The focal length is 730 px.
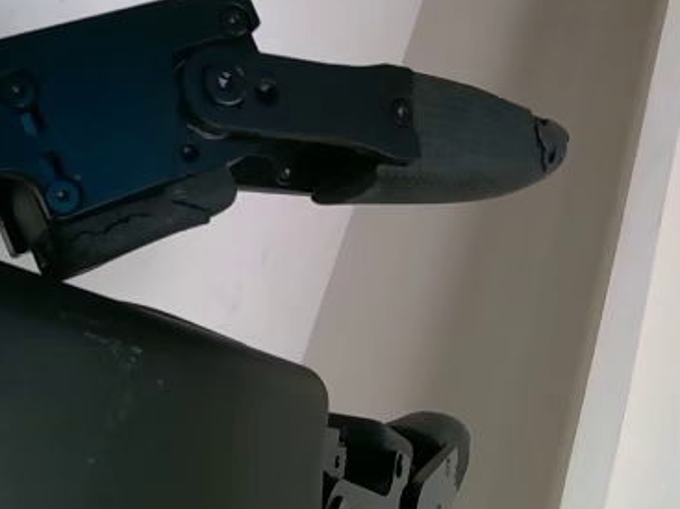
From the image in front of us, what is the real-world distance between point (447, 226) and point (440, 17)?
262 mm

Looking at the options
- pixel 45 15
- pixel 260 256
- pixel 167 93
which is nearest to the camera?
pixel 167 93

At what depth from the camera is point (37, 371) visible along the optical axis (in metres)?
0.06

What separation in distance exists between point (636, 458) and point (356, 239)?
349mm

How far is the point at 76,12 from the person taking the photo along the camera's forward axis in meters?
0.26

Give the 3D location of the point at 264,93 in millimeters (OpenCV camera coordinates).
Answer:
(-10, -20, 90)

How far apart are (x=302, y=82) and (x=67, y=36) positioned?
1.16 inches

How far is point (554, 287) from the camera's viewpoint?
0.79 meters

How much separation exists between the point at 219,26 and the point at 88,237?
0.03 m

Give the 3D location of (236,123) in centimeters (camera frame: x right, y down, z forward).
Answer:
(-1.2, -1.6, 8.6)

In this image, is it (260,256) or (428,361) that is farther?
(428,361)

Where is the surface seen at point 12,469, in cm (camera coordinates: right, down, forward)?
(-2.7, 1.8, 6.0)

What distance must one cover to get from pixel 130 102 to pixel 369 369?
71.2 cm

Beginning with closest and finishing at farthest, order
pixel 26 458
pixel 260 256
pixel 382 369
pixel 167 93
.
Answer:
pixel 26 458
pixel 167 93
pixel 260 256
pixel 382 369

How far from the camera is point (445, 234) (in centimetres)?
80.3

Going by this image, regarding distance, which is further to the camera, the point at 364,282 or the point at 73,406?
the point at 364,282

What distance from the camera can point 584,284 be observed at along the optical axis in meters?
0.79

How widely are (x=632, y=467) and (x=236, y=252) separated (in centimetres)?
48.8

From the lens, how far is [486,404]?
2.541 feet

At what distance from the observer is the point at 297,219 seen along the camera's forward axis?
611mm

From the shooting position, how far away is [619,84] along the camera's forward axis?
84.1 cm

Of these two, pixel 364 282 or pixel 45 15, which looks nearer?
pixel 45 15

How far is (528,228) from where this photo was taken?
2.654ft
